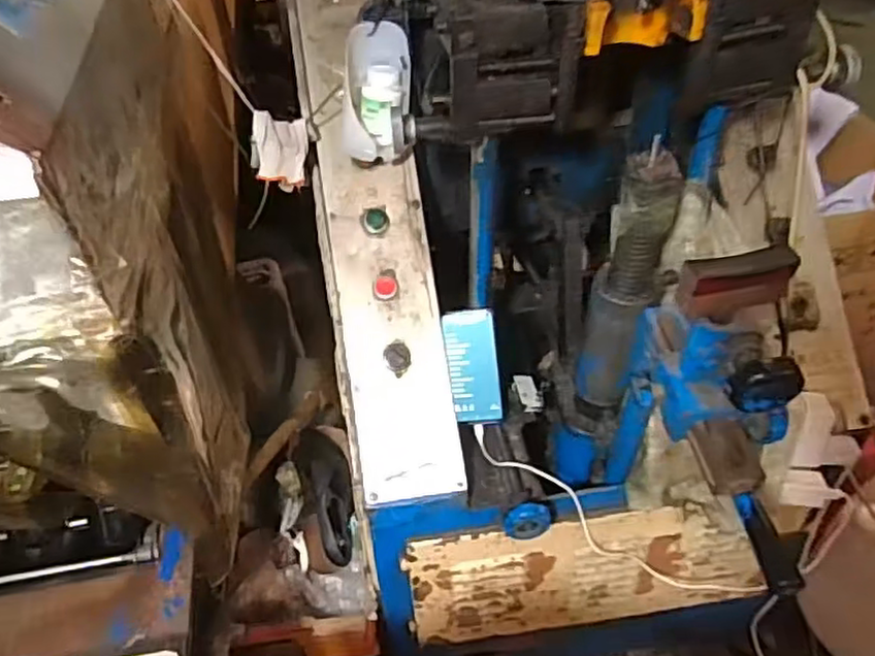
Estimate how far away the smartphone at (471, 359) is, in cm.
95.3
